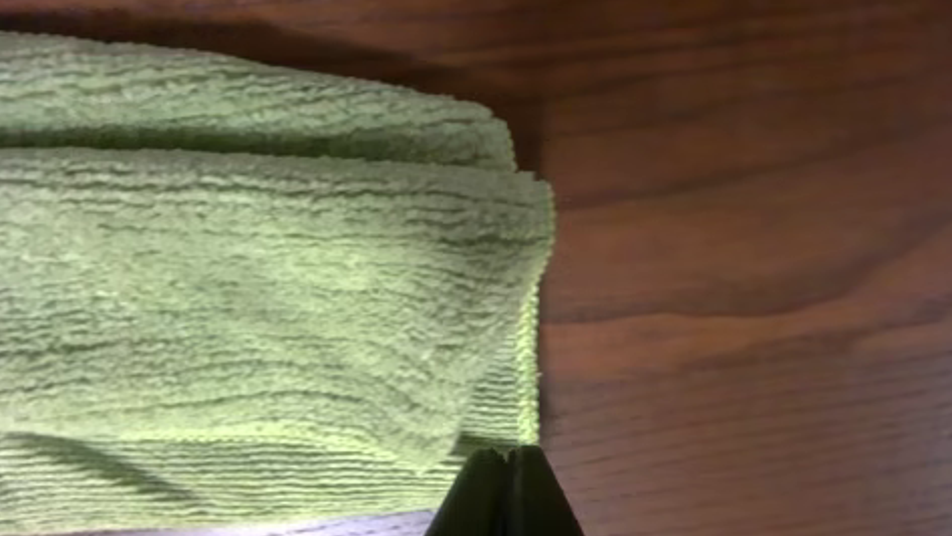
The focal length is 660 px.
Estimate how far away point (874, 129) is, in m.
0.168
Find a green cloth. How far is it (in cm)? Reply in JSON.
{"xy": [206, 248], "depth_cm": 14.0}
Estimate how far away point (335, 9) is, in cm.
15.4
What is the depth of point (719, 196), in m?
0.168
